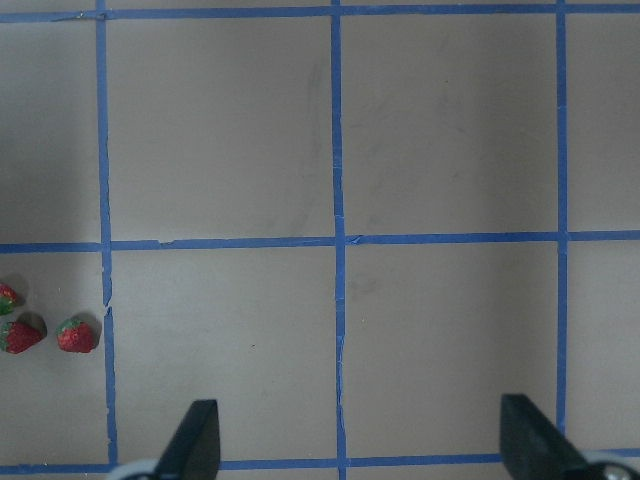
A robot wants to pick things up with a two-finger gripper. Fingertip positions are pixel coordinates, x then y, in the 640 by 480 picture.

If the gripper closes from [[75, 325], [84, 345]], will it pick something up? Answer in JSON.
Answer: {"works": false, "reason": "too_narrow"}

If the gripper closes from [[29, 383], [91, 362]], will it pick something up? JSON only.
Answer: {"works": false, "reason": "misses"}

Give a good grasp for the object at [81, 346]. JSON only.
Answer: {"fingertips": [[54, 336], [101, 334]]}

